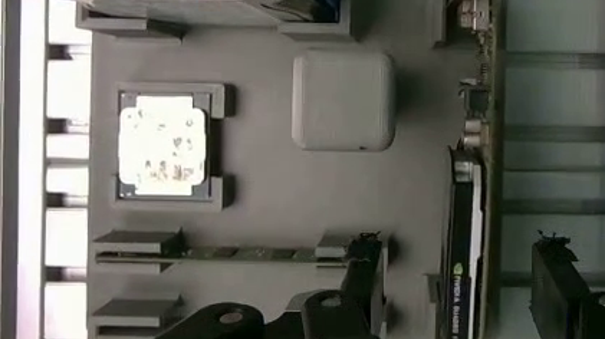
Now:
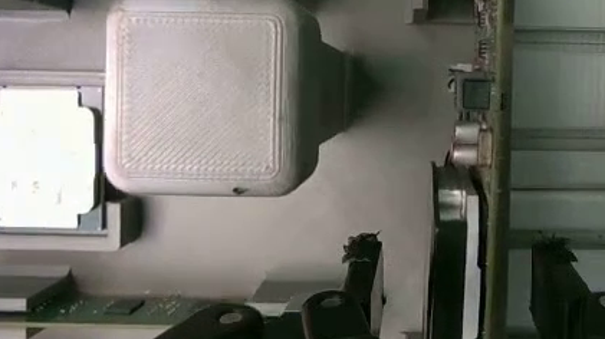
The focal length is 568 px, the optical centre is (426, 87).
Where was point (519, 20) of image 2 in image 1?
[510, 46]
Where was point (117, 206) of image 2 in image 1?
[220, 179]
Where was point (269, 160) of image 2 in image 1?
[378, 132]
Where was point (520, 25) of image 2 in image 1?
[511, 49]
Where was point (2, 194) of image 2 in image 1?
[139, 170]
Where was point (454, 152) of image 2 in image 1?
[464, 138]
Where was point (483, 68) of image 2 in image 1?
[483, 82]
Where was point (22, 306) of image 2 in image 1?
[157, 249]
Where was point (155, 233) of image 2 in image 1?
[245, 200]
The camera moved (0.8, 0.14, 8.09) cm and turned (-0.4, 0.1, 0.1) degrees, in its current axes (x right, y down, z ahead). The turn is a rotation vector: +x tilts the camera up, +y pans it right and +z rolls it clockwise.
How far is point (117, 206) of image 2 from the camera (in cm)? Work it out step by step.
Match in image 1: (220, 179)
Lens distortion: small
With the camera's turn undone = (220, 179) rotated by (0.4, -0.1, -0.1) degrees = (219, 175)
Parallax in x = 219 − 117 = 102 px
Pixels from centre = 219 − 426 = -207 px
Depth = (focal length × move right − pixels from centre × move ahead) / parallax = (568 × 0.8 − (-207) × 8.09) / 102 = (454.4 − (-1674.63)) / 102 = 2129.03 / 102 = 20.9 cm
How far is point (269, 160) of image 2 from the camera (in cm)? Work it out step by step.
Match in image 1: (378, 132)
Lens distortion: small
With the camera's turn undone = (378, 132) rotated by (0.4, -0.1, -0.1) degrees = (377, 128)
Parallax in x = 377 − 269 = 108 px
Pixels from centre = 377 − 426 = -49 px
Depth = (focal length × move right − pixels from centre × move ahead) / parallax = (568 × 0.8 − (-49) × 8.09) / 108 = (454.4 − (-396.41)) / 108 = 850.81 / 108 = 7.9 cm
